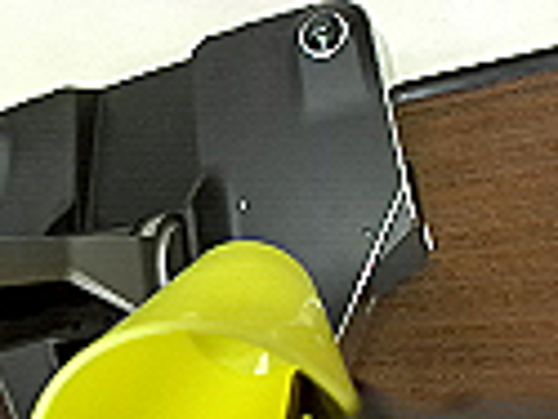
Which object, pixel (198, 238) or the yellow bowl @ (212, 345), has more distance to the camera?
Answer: pixel (198, 238)
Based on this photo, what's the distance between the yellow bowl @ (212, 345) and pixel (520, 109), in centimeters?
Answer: 67.8 centimeters
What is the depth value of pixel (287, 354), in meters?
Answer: 0.094 meters
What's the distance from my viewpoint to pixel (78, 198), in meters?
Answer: 0.540 meters
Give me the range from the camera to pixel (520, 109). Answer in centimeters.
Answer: 65.6 centimeters
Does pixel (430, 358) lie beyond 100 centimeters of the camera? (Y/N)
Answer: N
